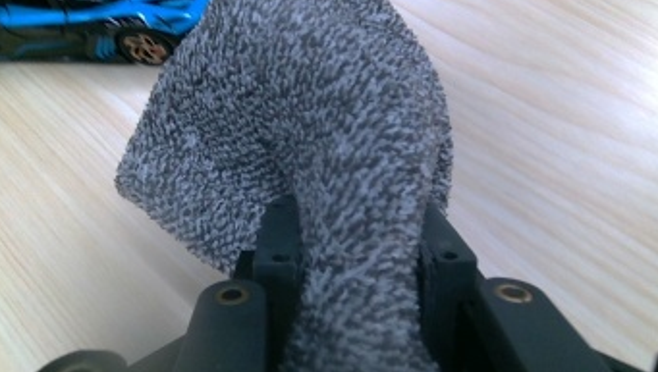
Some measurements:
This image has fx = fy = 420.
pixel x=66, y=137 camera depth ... 6.8 in
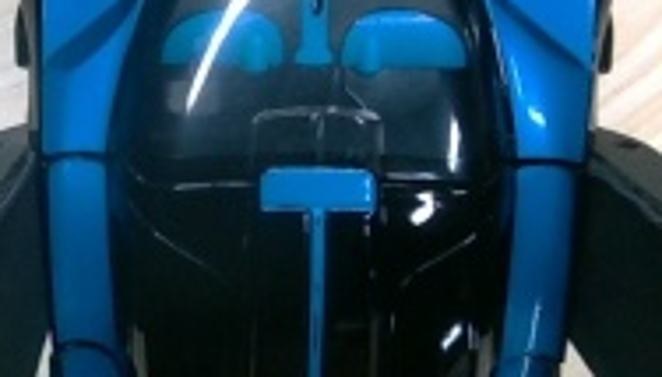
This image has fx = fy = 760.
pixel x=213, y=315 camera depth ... 2.9 in
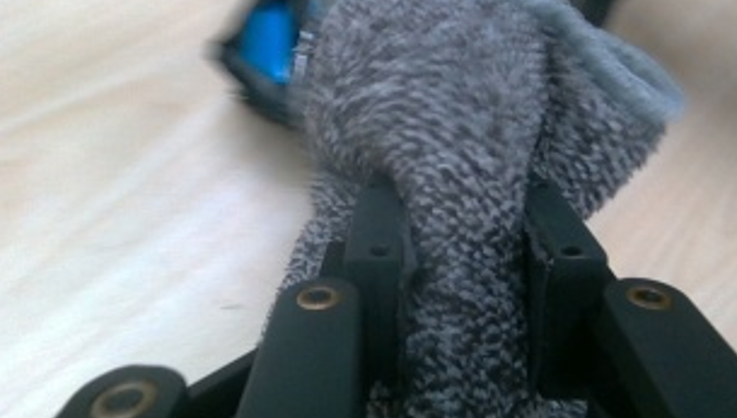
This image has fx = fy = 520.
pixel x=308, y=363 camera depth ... 2.3 in
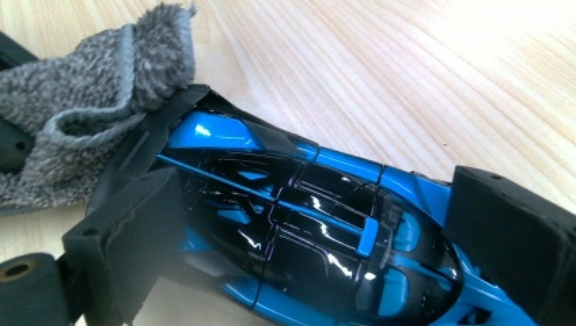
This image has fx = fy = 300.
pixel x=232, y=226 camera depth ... 3.6 in
